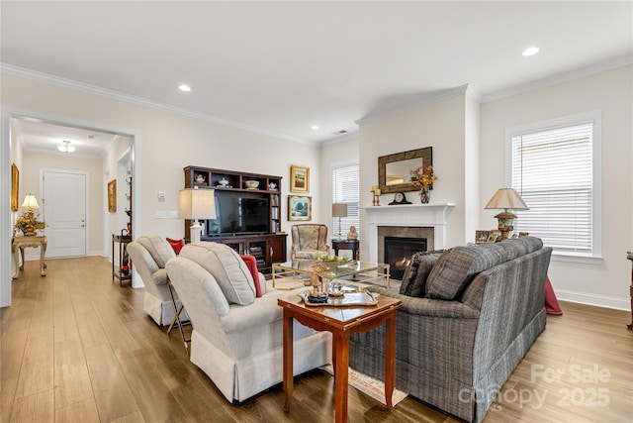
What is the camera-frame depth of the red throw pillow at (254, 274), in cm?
208.6
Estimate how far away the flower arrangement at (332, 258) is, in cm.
330.7
